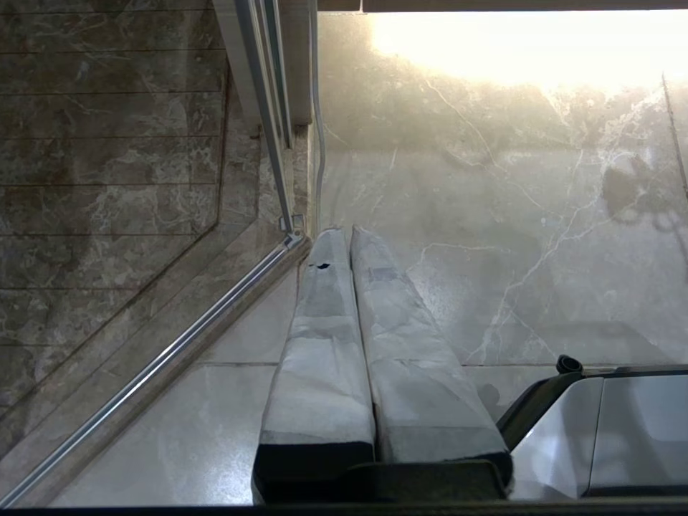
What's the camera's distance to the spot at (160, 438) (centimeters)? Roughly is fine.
58 cm or so.
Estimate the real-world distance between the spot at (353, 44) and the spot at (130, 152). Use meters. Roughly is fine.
roughly 0.40 m
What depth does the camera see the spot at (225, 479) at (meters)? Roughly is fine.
0.58 m, roughly.
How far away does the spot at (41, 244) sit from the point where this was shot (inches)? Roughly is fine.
Depth: 25 in.
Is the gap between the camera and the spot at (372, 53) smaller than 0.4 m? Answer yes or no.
no
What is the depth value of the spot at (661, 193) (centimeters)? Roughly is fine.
Roughly 73 cm.
